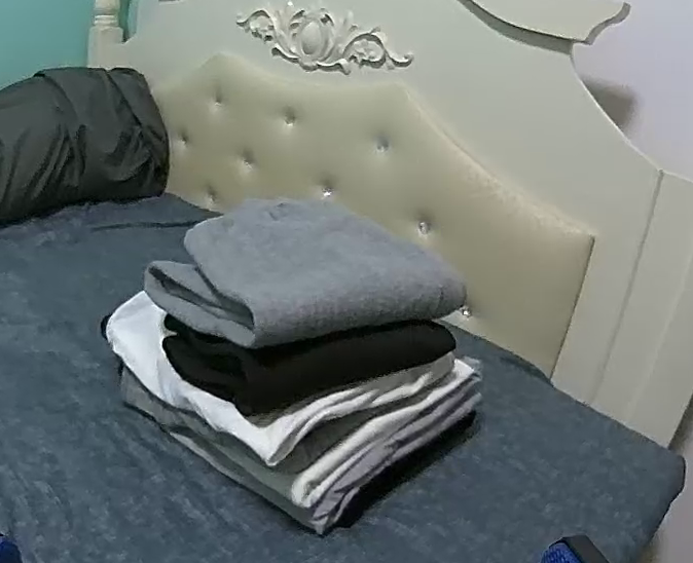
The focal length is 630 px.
In this picture, how far from the camera is the spot at (x=144, y=329)?
[a] 47.5 centimeters
[b] 101.9 centimeters
[c] 69.6 centimeters
c

Which is further off, the spot at (x=174, y=16) or the spot at (x=430, y=228)?
[a] the spot at (x=430, y=228)
[b] the spot at (x=174, y=16)
b

Please determine how far apart the spot at (x=35, y=237) and the spot at (x=14, y=474) are.
[a] 62.6 centimeters
[b] 38.6 centimeters
a

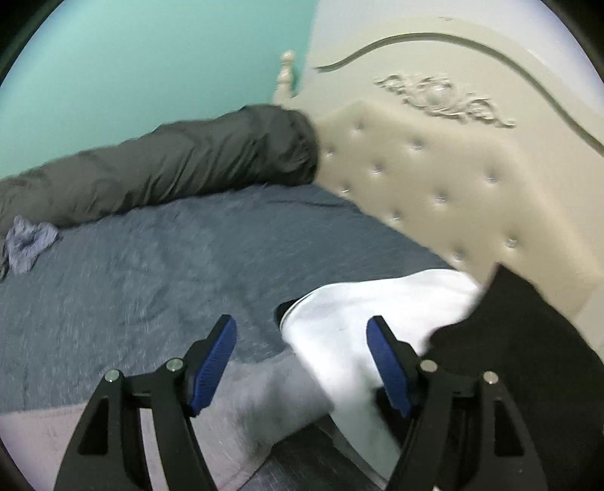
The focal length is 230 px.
In this picture, how far from the camera is the spot at (x=467, y=118)?
[a] 17.3 centimeters
[b] 62.3 centimeters
[c] 32.8 centimeters
c

Which is further off, the spot at (x=444, y=317) or the spot at (x=268, y=121)?
[a] the spot at (x=444, y=317)
[b] the spot at (x=268, y=121)
b

Please determine how far apart the spot at (x=427, y=147) and the spot at (x=444, y=317) are.
[a] 134.6 centimeters
[b] 74.8 centimeters
[c] 41.6 centimeters
[d] 242.1 centimeters
c

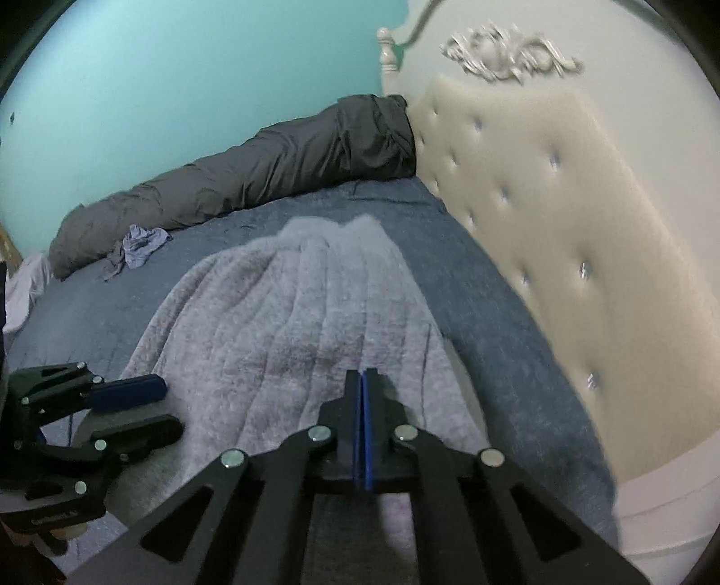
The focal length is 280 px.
In this picture, how far from the camera is the spot at (x=564, y=452)?
[a] 74.5 centimeters
[b] 11.9 centimeters
[c] 21.9 centimeters
[d] 40.4 centimeters
c

Which is further off, the spot at (x=528, y=268) or the spot at (x=150, y=448)?
[a] the spot at (x=150, y=448)
[b] the spot at (x=528, y=268)
b

Please determine how far apart the spot at (x=502, y=189) and the spot at (x=150, y=448) are.
[a] 50.2 centimeters
[b] 17.9 centimeters
[c] 29.9 centimeters
a

